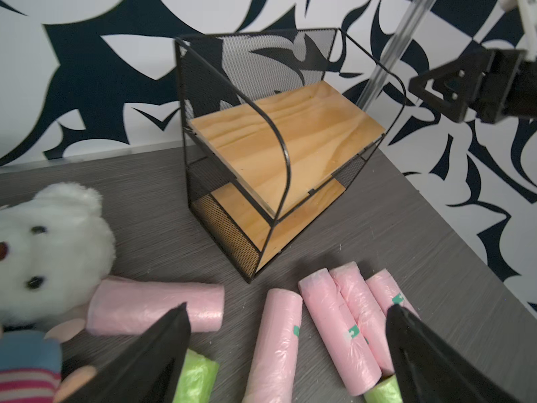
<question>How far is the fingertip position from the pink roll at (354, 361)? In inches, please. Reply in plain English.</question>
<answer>From the end effector fingertips to the pink roll at (354, 361) it is 10.3 inches.</answer>
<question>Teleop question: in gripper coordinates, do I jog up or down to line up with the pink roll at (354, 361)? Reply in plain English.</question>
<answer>In gripper coordinates, the vertical direction toward the pink roll at (354, 361) is down.</answer>
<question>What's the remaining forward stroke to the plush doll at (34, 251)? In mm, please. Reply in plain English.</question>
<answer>Counting only the direction the gripper points, the plush doll at (34, 251) is ahead of the jaw tips by 100 millimetres.</answer>
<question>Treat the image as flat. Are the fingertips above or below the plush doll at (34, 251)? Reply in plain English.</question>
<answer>The fingertips appear below the plush doll at (34, 251) in the image.</answer>
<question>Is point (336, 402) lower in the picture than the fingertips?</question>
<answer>Yes.</answer>
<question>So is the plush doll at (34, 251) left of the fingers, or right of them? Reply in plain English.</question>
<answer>To reach the plush doll at (34, 251), the hand has to go left.</answer>
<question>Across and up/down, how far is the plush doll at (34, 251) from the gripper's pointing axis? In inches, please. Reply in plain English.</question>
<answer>To line the gripper up with the plush doll at (34, 251) in its own frame, it should move 9.0 inches left and 1.9 inches down.</answer>
